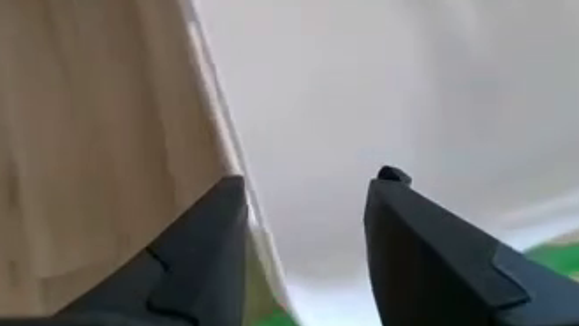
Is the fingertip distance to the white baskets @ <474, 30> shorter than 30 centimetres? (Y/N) Y
